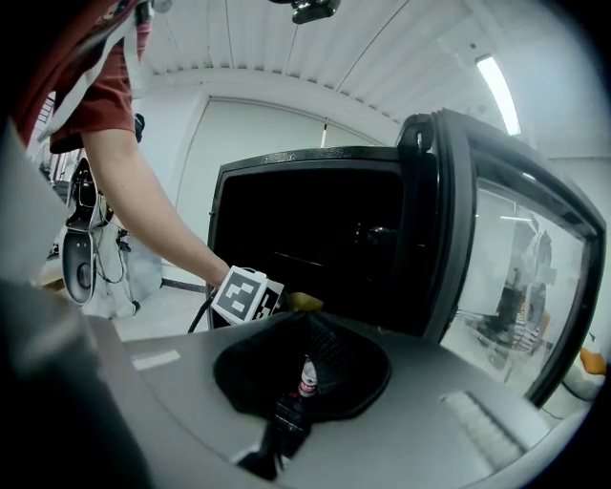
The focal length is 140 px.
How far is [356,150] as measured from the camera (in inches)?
5.82

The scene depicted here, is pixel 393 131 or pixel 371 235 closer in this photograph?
pixel 371 235

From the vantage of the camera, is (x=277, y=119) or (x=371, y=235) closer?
(x=371, y=235)

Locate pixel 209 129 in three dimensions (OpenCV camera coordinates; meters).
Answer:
(-1.289, -1.456, 1.378)

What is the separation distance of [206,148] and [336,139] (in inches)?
70.04

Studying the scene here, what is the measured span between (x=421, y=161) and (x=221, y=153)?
2079 mm

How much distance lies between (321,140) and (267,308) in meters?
2.213

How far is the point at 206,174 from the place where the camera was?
1469 millimetres

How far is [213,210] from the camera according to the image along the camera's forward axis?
0.894 ft

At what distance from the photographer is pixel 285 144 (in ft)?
5.512

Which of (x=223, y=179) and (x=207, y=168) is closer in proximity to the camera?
(x=223, y=179)

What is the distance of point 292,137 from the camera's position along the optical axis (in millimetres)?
1685

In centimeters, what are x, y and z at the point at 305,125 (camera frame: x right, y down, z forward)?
(-3.2, -161.6, 170.4)

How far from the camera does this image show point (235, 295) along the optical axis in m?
0.171

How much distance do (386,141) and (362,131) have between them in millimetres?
463

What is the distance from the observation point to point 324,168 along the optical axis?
0.544 ft

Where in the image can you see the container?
(305,302)

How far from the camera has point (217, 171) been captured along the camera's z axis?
150.3cm
